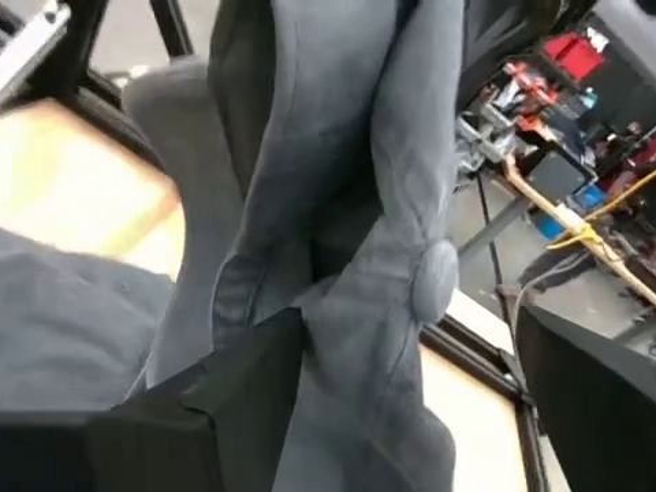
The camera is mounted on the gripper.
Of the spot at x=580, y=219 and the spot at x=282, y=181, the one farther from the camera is the spot at x=580, y=219.
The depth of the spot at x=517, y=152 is 214 cm.
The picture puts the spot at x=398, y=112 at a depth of 10 cm.
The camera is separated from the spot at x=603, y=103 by 422 cm.
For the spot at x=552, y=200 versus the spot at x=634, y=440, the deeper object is the spot at x=552, y=200.
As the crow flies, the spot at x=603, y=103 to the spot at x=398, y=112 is 517 cm.
